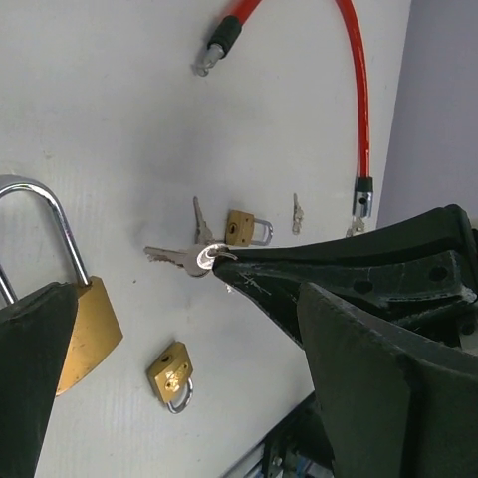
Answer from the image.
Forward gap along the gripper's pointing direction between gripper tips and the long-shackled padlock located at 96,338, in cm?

Approximately 1.7 centimetres

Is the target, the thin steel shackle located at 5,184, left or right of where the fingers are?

Left

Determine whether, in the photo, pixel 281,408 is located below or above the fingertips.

Below

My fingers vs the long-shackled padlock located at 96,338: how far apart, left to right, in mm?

Left by 50 millimetres

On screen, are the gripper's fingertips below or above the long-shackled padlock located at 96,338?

Above

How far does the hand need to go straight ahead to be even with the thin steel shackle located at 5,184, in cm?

Approximately 5.4 centimetres

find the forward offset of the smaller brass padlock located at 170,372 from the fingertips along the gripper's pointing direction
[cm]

Approximately 2.9 centimetres

